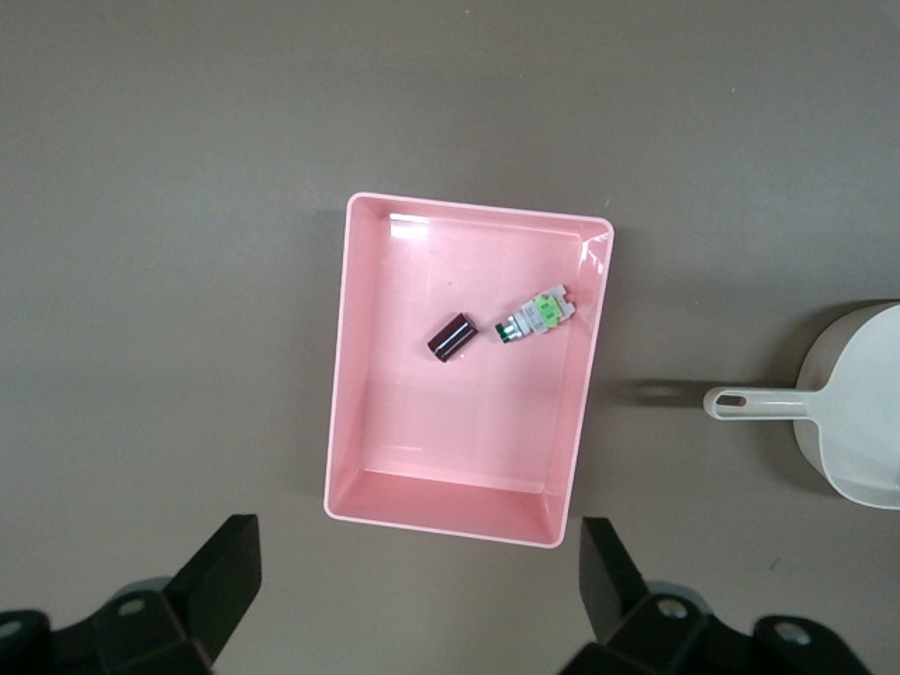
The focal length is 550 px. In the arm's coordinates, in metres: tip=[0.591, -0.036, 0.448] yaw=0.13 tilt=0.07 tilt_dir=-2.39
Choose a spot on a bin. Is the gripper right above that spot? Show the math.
Bin: at (359, 353)
Where the gripper would land: (469, 346)
Error right in the image ~ -0.115 m
Error up in the image ~ -0.001 m
Image right, in the arm's axes = (cos(yaw), sin(yaw)) = (cos(0.13), sin(0.13)) = (0.992, 0.130)
Image up, in the arm's axes = (-sin(yaw), cos(yaw)) = (-0.130, 0.992)
Move = error right * image right + error up * image up = -0.115 * (0.992, 0.130) + (-0.001) * (-0.130, 0.992) = (-0.114, -0.016) m
New position = tip + move = (0.591, -0.036) + (-0.114, -0.016) = (0.477, -0.052) m
Length of the move = sqrt((-0.114)**2 + (-0.016)**2) = 0.115 m
Lined up (within 0.02 m)? 0.115 >= 0.02, so no
